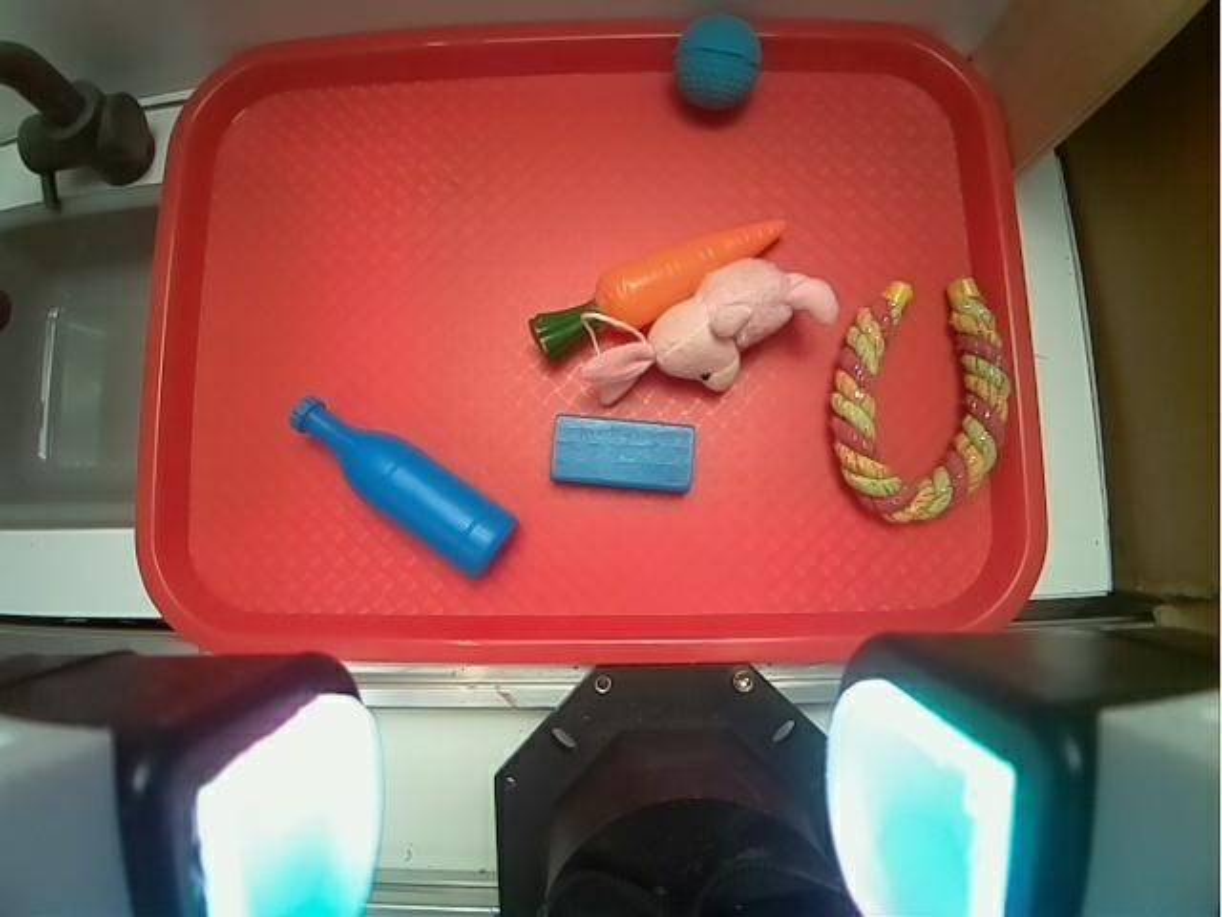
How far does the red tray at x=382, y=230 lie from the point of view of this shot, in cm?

33.2 cm

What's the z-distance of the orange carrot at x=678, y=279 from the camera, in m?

0.304 m

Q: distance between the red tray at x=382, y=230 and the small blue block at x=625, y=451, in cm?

17.6 cm

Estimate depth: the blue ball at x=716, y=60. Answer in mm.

307 mm

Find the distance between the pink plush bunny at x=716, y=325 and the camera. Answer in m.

0.291 m

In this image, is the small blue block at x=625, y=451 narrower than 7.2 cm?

yep

